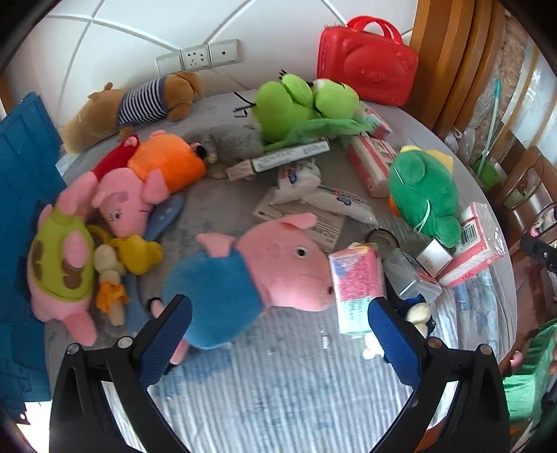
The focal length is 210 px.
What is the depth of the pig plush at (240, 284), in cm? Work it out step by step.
Actual size ≈ 9.4 cm
Endpoints: (222, 234), (254, 320)
Apparent size = √((254 − 222)² + (320 − 234)²) = 92 px
Distance from the camera = focal length × actual size ÷ apparent size = 210 × 9.4 ÷ 92 = 21.5 cm
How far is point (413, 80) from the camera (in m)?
0.424
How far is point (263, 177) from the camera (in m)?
0.346
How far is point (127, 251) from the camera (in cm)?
23.6
